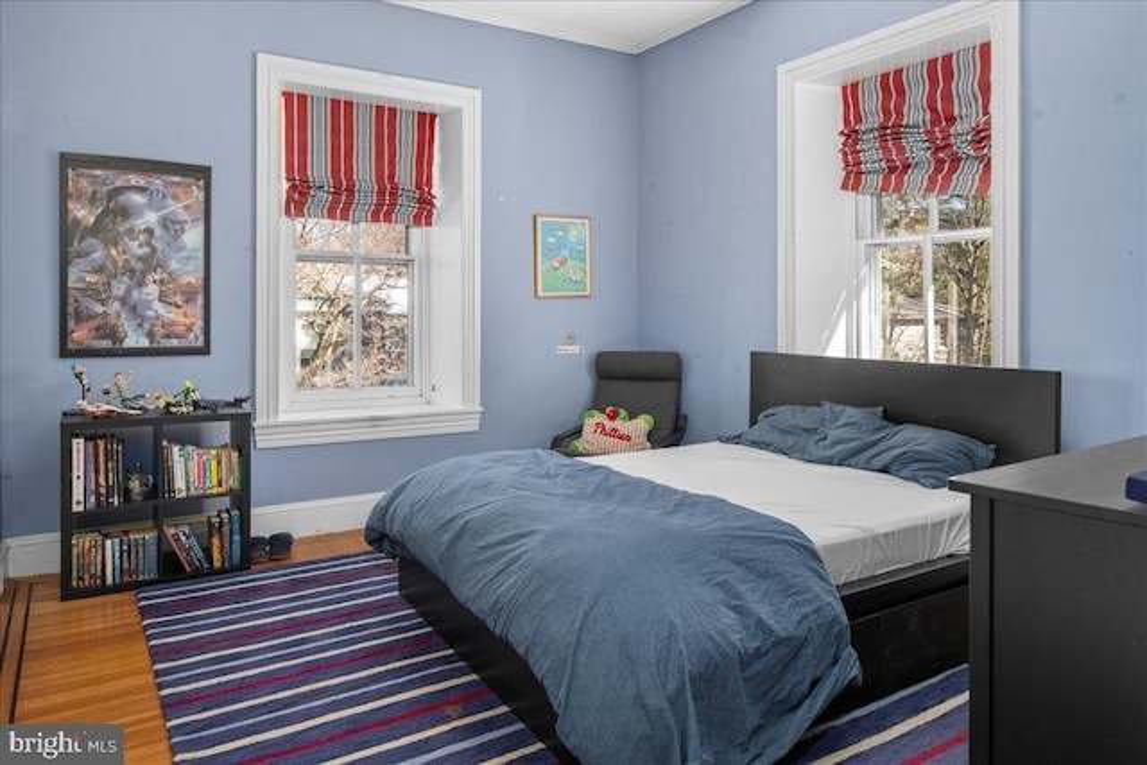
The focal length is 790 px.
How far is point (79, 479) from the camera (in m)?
3.254
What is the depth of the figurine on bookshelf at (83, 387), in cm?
343.6
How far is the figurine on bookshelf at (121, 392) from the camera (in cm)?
356.2
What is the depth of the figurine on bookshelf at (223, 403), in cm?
368.8
